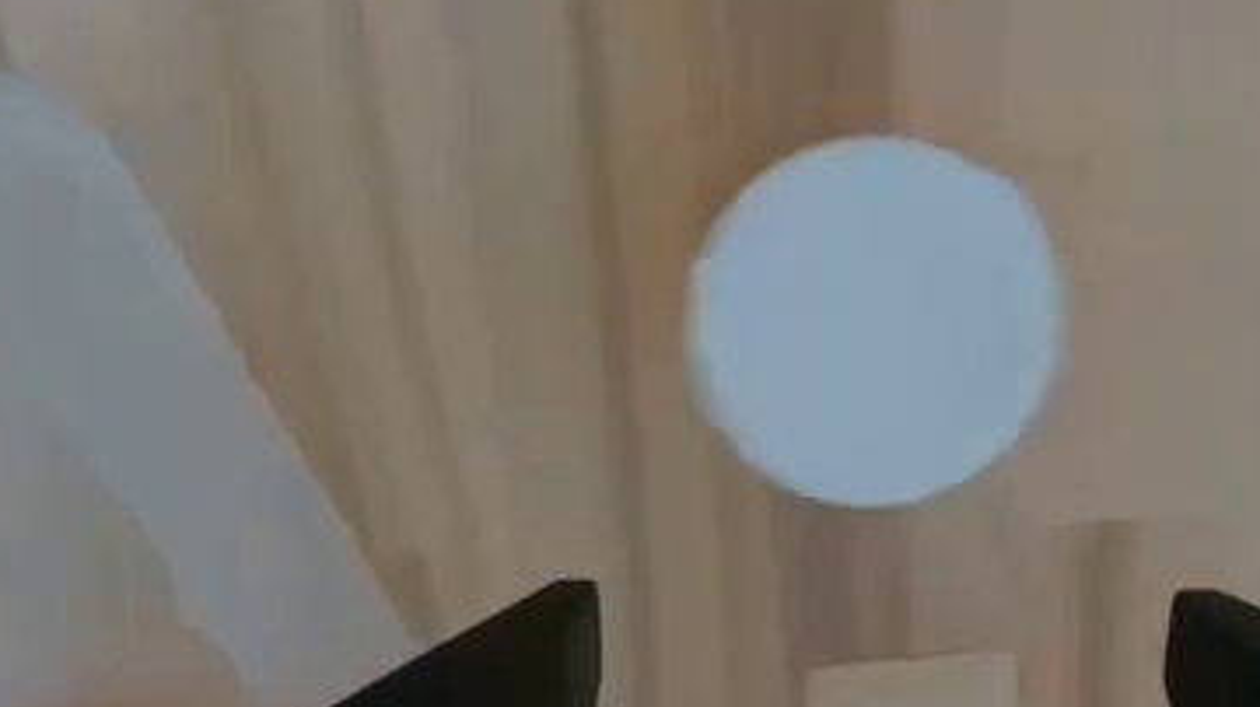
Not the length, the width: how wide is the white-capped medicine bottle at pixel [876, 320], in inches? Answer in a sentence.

Width-wise, the white-capped medicine bottle at pixel [876, 320] comes in at 1.8 in.

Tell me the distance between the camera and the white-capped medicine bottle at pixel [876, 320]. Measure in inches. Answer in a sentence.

The white-capped medicine bottle at pixel [876, 320] has a depth from the camera of 5.6 in.

